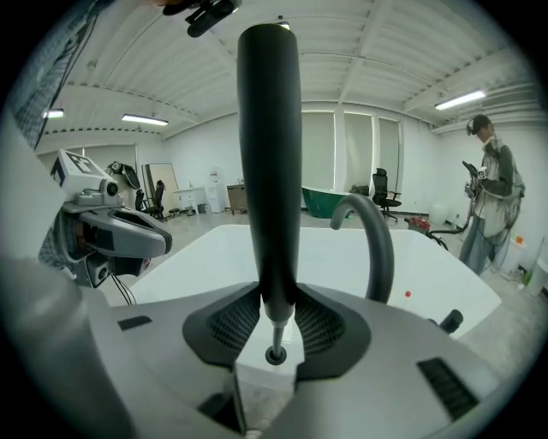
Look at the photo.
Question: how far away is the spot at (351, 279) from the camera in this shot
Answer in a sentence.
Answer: The spot at (351, 279) lies at roughly 0.842 meters from the camera.

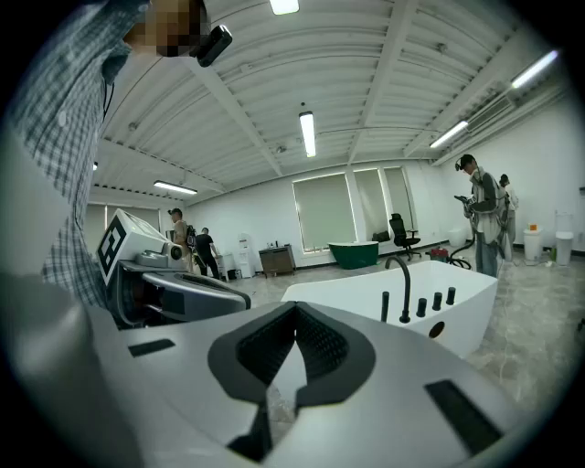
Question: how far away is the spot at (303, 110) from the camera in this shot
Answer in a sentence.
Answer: The spot at (303, 110) lies at roughly 1.795 meters from the camera.

